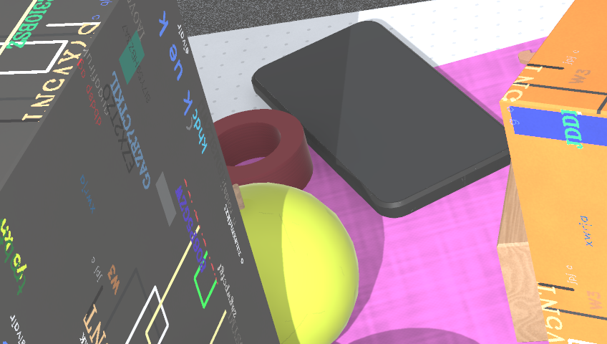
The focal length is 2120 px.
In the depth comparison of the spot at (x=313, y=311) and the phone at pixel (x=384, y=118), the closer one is the spot at (x=313, y=311).
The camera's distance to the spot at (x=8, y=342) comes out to 56.7 cm.
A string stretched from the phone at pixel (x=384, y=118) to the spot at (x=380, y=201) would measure 6.0 cm.
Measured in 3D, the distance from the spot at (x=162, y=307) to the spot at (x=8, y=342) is 10.0 cm.
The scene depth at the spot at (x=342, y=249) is 79.6 cm.
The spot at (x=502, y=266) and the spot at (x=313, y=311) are 7.2 cm apart.
